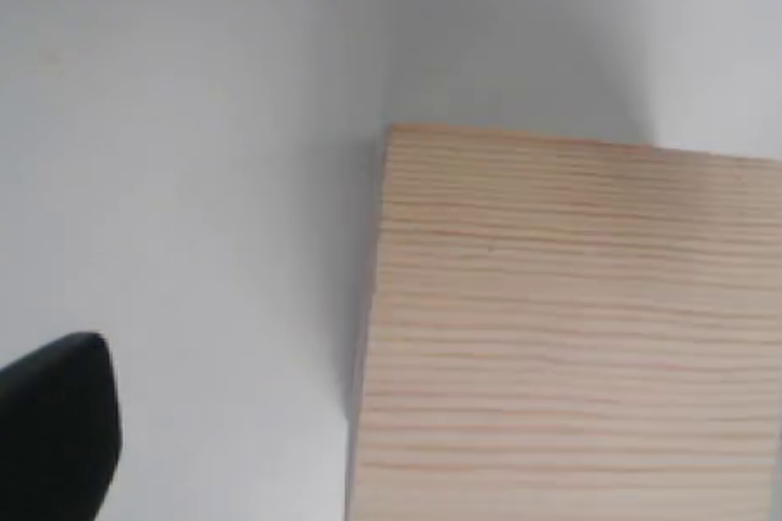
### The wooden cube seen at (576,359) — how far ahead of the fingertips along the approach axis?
1.2 inches

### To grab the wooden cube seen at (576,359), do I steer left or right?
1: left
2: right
2: right

